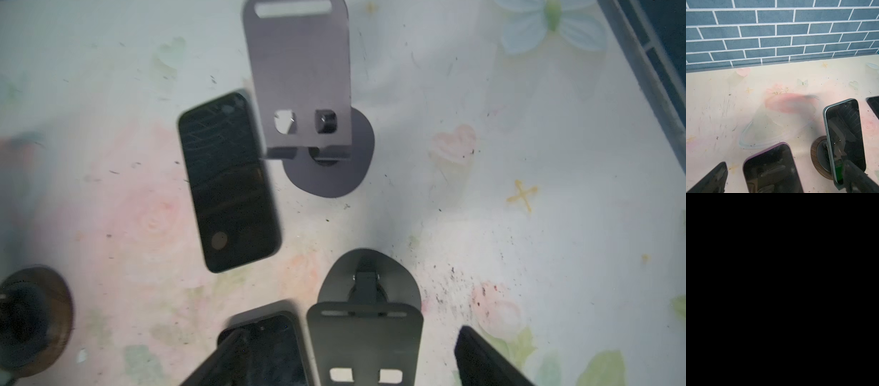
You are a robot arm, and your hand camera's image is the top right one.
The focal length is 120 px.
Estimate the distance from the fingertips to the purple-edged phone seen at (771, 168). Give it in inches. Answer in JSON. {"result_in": 3.3}
